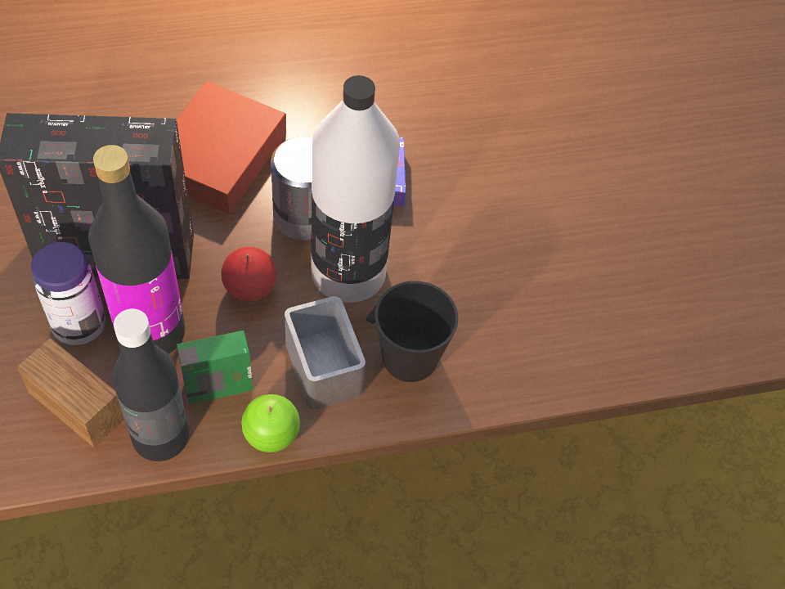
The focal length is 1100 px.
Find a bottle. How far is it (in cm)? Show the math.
Pixel: (148, 390)
Edges: (116, 392), (176, 377)
Apparent size = √((176 − 116)² + (392 − 377)²) = 62 px
Actual size ≈ 5.7 cm
Distance from the camera = focal length × actual size / apparent size = 1100 × 5.7 / 62 = 101.1 cm
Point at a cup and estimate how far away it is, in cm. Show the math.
Pixel: (414, 328)
Edges: (410, 281), (427, 376)
Apparent size = √((427 − 410)² + (376 − 281)²) = 97 px
Actual size ≈ 10.6 cm
Distance from the camera = focal length × actual size / apparent size = 1100 × 10.6 / 97 = 120.2 cm
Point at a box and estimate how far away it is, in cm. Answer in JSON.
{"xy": [215, 366], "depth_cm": 113.0}
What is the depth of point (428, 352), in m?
1.14
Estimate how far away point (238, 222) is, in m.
1.32
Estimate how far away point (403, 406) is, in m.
1.20
